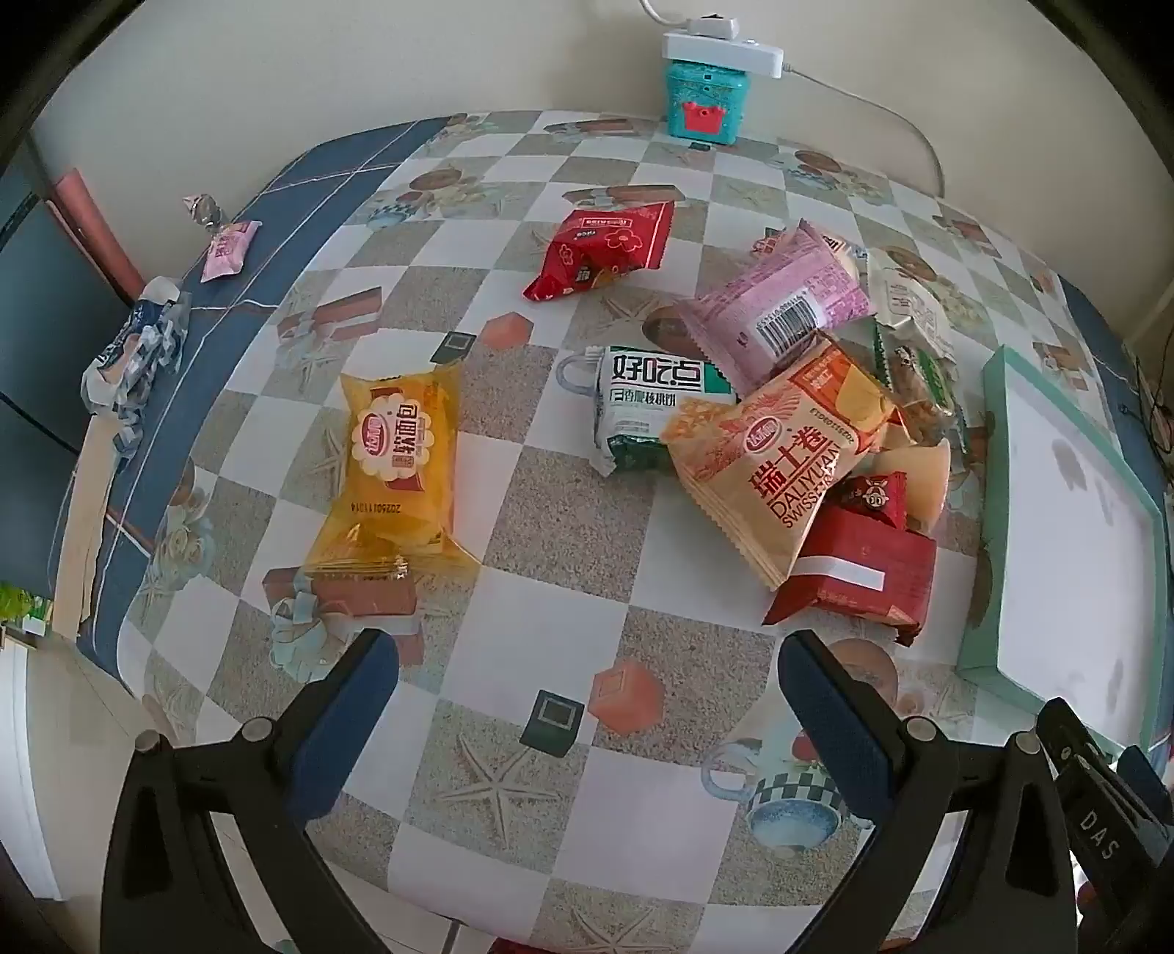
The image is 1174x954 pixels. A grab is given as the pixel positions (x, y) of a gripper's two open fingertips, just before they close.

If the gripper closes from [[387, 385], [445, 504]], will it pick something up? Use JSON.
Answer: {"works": false, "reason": "finger_hits_object"}

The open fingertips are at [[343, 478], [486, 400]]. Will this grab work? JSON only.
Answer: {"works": true}

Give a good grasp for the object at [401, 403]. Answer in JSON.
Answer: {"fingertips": [[340, 454], [492, 443]]}

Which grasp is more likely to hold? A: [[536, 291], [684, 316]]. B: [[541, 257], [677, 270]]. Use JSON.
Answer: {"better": "B", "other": "slips"}

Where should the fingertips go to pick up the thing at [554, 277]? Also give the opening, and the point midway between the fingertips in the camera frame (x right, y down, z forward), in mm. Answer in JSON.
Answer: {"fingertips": [[537, 255], [683, 255]], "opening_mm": 90, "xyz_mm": [16, -153, 246]}

